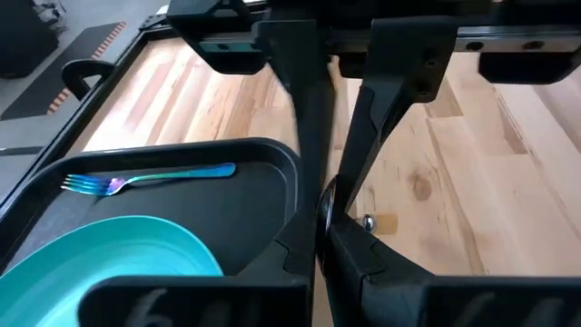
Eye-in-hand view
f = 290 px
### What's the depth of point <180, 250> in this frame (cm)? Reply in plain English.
The distance between the lens and point <180, 250> is 27.2 cm.

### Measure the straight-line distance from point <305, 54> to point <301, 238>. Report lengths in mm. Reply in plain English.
The distance from point <305, 54> to point <301, 238> is 80 mm.

